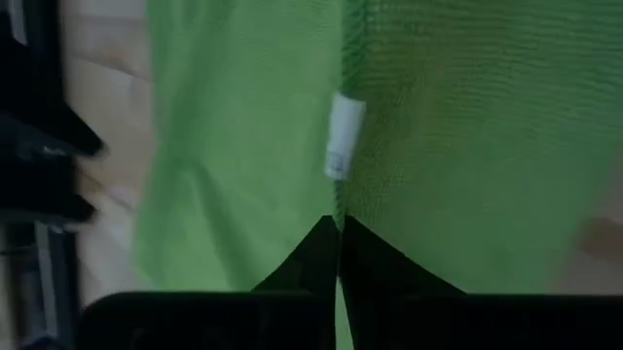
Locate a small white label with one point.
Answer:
[343,137]

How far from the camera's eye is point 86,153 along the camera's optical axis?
16.7 centimetres

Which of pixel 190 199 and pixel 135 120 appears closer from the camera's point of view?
pixel 190 199

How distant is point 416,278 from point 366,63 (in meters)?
0.11

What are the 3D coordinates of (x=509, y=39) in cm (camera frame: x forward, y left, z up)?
(11.7, -7.3, 5.2)

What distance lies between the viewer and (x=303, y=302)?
0.04 metres

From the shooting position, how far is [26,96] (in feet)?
0.53

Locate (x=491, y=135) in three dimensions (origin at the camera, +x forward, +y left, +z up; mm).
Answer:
(125, -71, 17)

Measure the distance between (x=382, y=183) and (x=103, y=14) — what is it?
0.33 m

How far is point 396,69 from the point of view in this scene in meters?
0.14

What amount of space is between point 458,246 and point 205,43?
0.20 meters

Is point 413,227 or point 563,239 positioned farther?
point 413,227

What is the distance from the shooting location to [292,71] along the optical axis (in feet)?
0.59

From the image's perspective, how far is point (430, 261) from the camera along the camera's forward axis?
145mm

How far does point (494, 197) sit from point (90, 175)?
17.15 inches

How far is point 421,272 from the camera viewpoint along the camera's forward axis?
66 millimetres

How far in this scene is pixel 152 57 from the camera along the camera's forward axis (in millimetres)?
266
